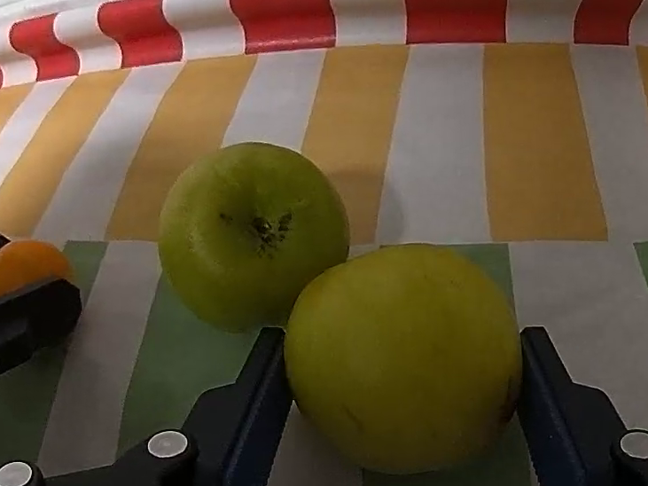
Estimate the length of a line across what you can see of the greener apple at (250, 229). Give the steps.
Actual span: about 4.8 cm
Edge pixels: (179, 298), (316, 166)
Apparent span = sqrt((316 - 179)^2 + (298 - 166)^2) = 190 px
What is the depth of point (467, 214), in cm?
17.3
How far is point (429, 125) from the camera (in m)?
0.202
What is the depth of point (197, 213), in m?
0.122
